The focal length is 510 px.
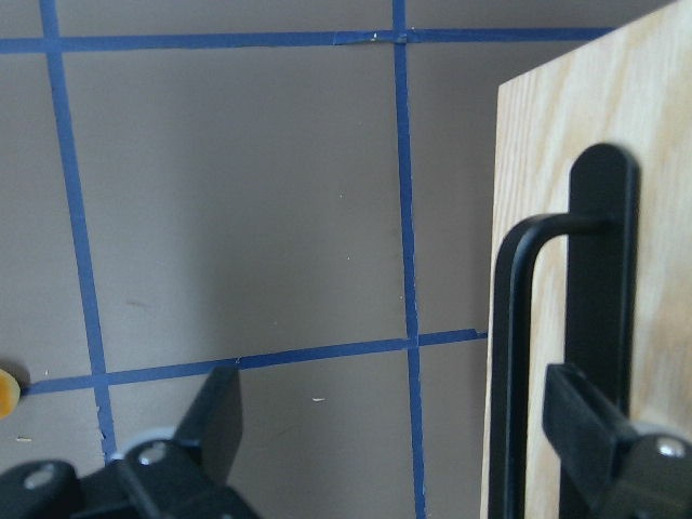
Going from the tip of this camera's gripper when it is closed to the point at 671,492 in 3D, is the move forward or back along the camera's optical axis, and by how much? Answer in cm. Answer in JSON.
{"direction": "back", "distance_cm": 7.1}

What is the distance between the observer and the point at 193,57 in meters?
0.351

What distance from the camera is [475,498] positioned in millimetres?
433

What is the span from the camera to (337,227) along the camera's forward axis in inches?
15.08

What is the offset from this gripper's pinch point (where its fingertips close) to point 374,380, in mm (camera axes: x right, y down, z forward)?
(4, 59, 245)

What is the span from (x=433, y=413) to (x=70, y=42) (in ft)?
1.249

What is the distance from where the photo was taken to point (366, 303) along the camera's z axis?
15.52 inches

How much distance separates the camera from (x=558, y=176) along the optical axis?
0.225 metres

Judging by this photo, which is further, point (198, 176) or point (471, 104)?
point (471, 104)

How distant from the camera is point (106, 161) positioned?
350 millimetres

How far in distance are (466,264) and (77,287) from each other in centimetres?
29.0

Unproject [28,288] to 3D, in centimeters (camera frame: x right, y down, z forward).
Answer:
(-22.8, 2.1, 35.3)

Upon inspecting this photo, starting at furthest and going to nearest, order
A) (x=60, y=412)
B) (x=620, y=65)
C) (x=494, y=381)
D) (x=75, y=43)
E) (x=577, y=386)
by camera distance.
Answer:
1. (x=60, y=412)
2. (x=75, y=43)
3. (x=620, y=65)
4. (x=494, y=381)
5. (x=577, y=386)

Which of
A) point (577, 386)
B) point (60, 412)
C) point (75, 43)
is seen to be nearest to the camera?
point (577, 386)

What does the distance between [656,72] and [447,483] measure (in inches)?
14.18

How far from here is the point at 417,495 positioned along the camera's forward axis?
424mm

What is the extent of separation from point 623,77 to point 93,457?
0.411m

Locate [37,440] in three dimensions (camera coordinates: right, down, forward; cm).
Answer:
(-23.1, 13.3, 36.7)

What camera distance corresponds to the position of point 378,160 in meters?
0.381

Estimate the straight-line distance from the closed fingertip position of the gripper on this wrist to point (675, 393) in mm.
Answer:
94

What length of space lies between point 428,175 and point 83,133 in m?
0.247

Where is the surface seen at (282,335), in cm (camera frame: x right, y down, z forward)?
(-5.5, 6.0, 38.7)

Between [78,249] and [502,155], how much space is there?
0.290 m

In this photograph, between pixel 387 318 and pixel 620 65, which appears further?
pixel 387 318

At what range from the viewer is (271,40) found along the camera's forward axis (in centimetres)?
35.7

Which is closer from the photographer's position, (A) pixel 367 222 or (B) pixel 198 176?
(B) pixel 198 176

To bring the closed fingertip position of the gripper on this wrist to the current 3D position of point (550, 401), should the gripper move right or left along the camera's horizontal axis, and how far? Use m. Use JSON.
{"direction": "right", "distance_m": 0.043}
